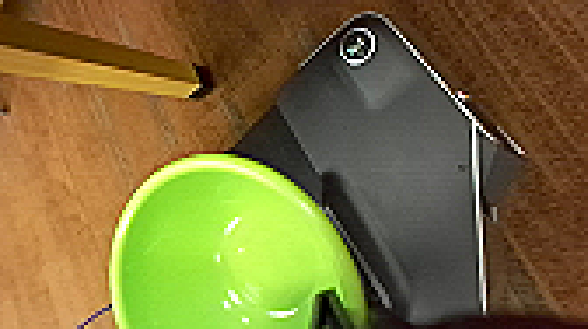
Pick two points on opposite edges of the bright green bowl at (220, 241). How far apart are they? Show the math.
Physical size ≈ 10.1 cm
Edges: (113, 241), (341, 241)
Size in pixels = 341 − 113 = 228 px
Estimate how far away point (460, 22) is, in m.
0.63
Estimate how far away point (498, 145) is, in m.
0.39
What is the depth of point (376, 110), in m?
0.46
